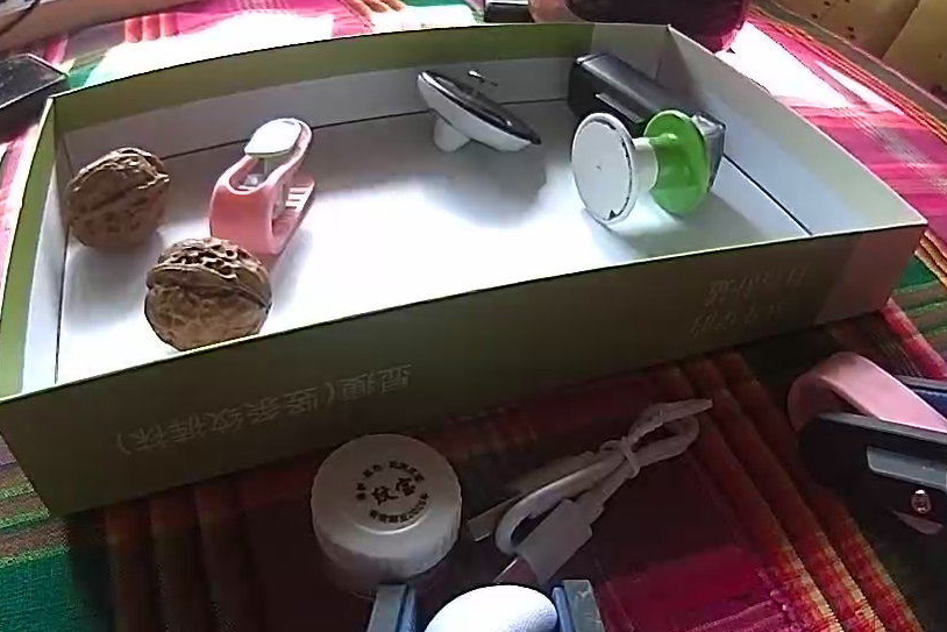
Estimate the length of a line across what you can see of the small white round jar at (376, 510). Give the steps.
True size ≈ 2.7 cm
Opposite edges: (313, 526), (460, 491)
Size in the image = √((460 - 313)² + (526 - 491)²) = 151 px
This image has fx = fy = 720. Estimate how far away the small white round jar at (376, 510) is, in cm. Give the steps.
Depth = focal length × true size / size in the image = 720 × 2.7 / 151 = 12.9 cm
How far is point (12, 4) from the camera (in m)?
0.311
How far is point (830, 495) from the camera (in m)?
0.157
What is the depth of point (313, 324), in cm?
12.3
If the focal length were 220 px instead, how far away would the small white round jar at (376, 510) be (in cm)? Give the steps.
Depth = focal length × true size / size in the image = 220 × 2.7 / 151 = 3.9 cm
